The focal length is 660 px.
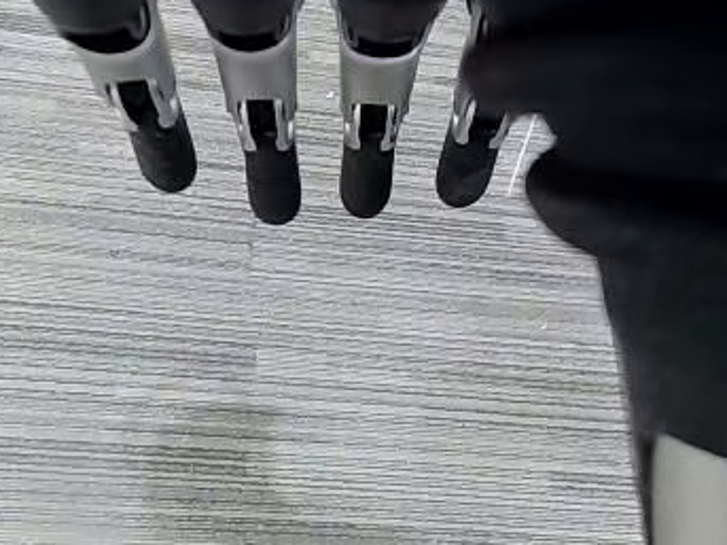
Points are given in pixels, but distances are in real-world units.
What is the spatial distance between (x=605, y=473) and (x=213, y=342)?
411 mm

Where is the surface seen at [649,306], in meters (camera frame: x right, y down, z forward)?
(0.029, 0.004, 0.068)

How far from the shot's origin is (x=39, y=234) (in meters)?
0.653

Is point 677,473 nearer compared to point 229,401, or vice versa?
point 677,473

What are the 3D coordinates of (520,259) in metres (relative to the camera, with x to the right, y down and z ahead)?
(0.178, -0.013, 0.766)

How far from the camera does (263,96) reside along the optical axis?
15.8cm

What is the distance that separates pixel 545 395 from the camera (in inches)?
27.02

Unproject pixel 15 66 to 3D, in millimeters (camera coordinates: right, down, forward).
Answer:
(-383, -225, 744)

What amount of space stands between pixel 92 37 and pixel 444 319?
612 millimetres

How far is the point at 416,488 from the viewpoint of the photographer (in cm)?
60.8

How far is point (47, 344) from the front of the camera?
0.604 m

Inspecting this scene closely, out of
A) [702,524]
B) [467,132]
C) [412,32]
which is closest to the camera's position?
[702,524]

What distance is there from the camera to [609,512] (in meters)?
0.638

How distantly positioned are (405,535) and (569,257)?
0.379m

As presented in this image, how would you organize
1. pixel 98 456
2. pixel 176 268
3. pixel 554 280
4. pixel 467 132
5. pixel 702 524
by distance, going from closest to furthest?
pixel 702 524, pixel 467 132, pixel 98 456, pixel 176 268, pixel 554 280

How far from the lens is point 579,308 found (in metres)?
0.750

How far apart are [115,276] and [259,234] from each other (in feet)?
0.500

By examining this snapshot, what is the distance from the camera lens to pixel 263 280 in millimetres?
679

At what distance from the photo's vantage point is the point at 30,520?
0.533m

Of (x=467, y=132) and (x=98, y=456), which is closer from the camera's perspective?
(x=467, y=132)

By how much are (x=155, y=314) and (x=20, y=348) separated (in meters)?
0.124

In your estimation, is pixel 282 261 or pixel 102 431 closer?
pixel 102 431
